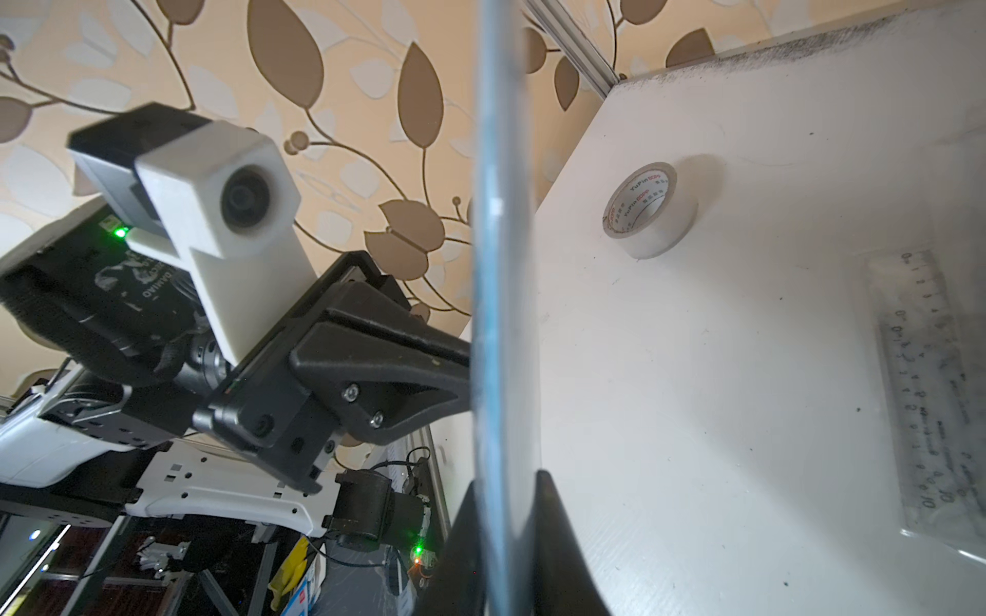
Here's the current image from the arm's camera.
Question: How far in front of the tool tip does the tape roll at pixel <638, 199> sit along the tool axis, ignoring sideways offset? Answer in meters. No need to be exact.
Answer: 0.38 meters

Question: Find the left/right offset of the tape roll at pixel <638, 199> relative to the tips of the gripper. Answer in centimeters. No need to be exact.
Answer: Right 17 centimeters

